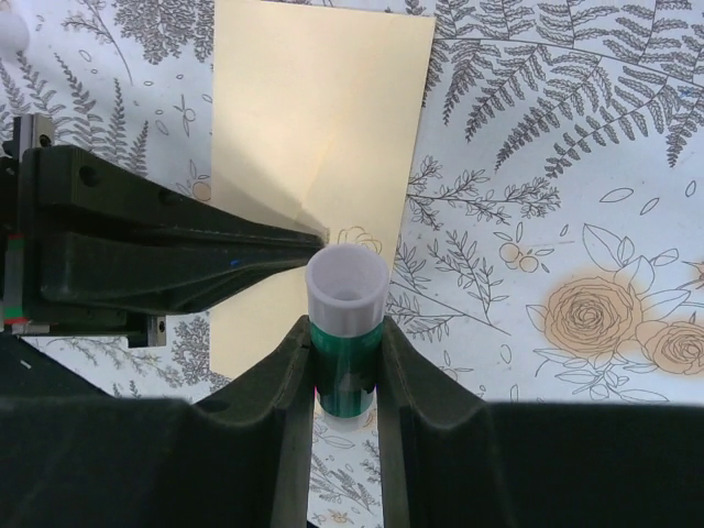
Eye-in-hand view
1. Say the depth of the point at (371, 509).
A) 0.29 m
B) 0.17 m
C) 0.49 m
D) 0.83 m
A
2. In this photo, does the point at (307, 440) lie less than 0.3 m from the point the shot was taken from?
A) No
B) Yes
B
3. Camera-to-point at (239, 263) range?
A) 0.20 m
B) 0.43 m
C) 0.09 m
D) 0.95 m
A
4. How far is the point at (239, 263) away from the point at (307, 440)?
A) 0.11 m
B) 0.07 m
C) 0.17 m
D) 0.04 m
A
